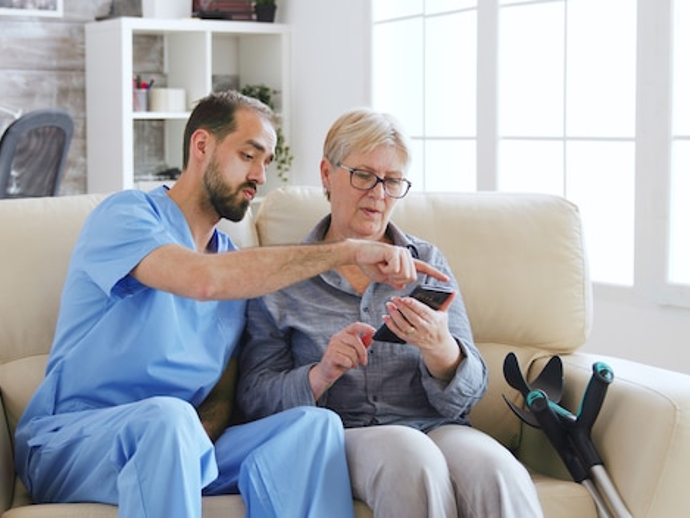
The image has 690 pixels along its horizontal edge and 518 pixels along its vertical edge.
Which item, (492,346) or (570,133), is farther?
(570,133)

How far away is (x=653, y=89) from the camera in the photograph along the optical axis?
3.86 m

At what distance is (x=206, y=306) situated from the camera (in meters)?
2.48

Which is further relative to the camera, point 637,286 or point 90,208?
point 637,286

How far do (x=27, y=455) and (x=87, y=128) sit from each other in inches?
143

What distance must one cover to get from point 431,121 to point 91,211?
2552 mm

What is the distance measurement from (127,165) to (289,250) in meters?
3.28

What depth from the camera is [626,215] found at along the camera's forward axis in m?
4.05

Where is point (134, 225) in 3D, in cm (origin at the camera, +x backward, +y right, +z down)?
(-236, -40, -6)

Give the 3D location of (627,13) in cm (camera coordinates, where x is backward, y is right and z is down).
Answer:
(-401, 91, -79)

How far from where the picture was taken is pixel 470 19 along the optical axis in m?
4.70

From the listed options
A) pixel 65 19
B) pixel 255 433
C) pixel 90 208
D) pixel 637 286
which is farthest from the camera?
pixel 65 19

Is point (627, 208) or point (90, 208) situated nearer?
point (90, 208)

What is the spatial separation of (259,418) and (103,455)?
1.36 feet

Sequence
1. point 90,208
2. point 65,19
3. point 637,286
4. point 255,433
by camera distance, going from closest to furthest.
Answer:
point 255,433 < point 90,208 < point 637,286 < point 65,19

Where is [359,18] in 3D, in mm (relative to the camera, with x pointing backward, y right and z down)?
(-5272, 63, -1024)

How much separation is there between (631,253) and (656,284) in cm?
19

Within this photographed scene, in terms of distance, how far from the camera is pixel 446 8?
4831 millimetres

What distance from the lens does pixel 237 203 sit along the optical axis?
2.52 m

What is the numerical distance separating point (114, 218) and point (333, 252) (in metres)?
0.43

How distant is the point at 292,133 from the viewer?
5.81m

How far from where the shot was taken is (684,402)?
2.31 meters

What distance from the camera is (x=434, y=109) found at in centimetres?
495
